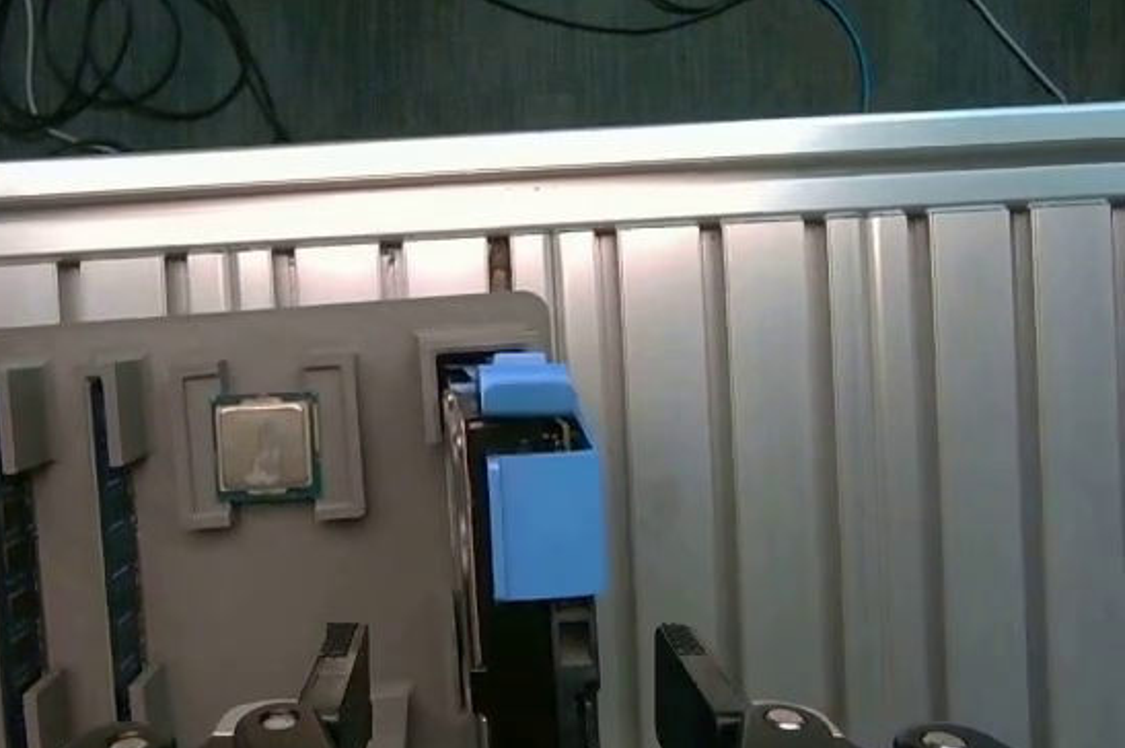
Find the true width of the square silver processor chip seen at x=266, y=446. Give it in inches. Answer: Somewhere near 1.4 inches.
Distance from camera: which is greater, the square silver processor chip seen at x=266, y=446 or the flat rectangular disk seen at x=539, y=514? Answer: The square silver processor chip, by depth.
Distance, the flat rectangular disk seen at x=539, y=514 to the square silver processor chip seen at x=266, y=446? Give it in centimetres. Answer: Close to 16.0 centimetres.
